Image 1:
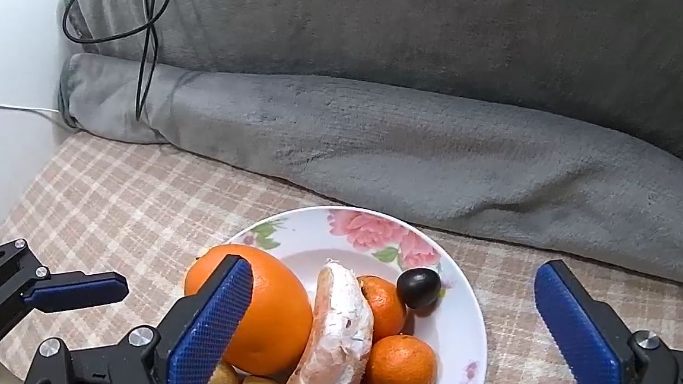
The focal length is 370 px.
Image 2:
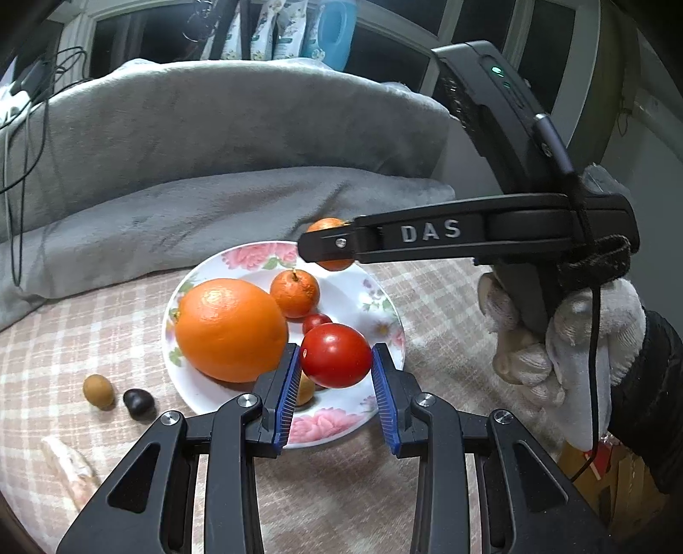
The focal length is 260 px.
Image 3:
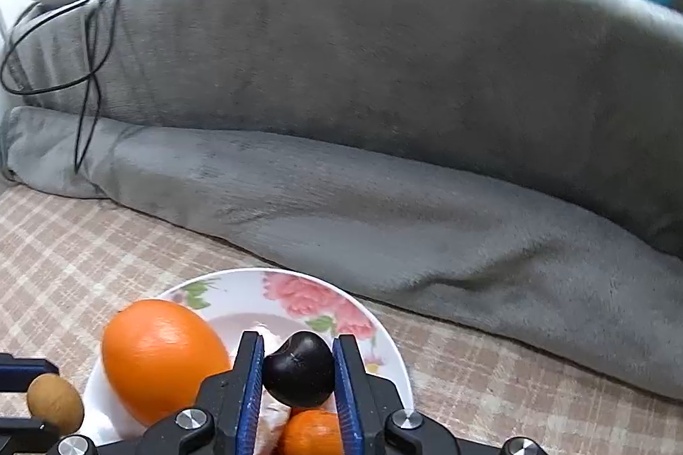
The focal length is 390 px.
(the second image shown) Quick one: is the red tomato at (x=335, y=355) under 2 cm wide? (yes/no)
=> No.
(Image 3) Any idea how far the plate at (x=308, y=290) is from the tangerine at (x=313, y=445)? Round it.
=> Roughly 10 cm.
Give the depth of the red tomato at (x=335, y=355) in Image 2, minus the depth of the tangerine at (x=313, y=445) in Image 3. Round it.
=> -5 cm.
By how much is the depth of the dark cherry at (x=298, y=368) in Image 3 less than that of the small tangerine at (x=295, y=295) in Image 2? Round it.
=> 9 cm.
